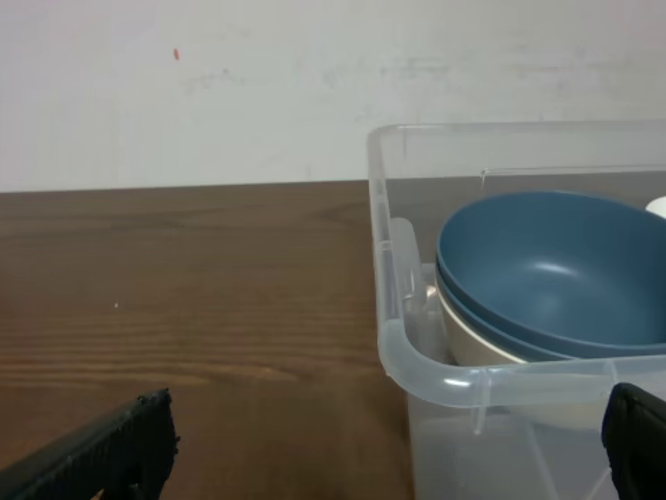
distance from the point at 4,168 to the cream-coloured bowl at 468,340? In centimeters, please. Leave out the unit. 65.7
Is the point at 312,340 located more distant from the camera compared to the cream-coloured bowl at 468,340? Yes
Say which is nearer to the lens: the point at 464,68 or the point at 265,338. point at 265,338
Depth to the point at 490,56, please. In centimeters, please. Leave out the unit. 51.3
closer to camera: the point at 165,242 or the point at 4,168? point at 165,242
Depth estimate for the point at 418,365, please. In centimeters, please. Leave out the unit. 15.2
